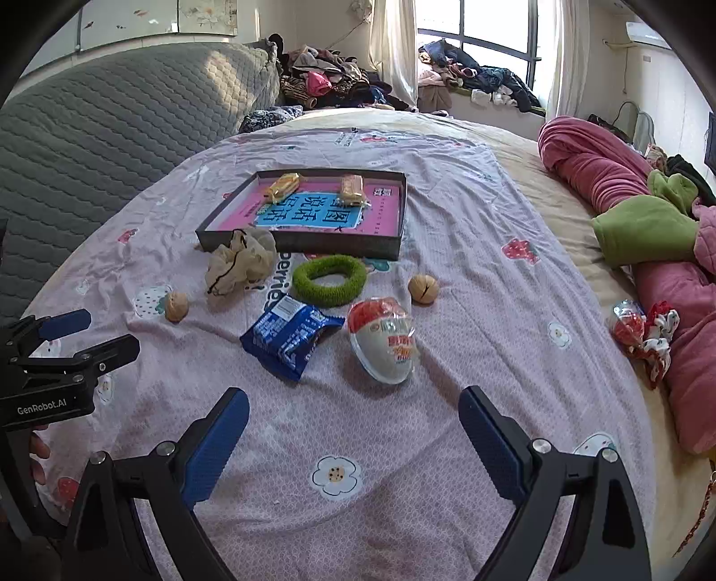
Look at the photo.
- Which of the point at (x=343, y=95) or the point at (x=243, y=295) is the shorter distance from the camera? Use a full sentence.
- Of the two, the point at (x=343, y=95) and the point at (x=243, y=295), the one nearest the camera is the point at (x=243, y=295).
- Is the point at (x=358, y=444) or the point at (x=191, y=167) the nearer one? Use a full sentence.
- Between the point at (x=358, y=444) and the point at (x=191, y=167), the one more in the foreground is the point at (x=358, y=444).
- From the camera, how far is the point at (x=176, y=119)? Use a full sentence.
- The depth of the point at (x=176, y=119) is 66.7 centimetres.
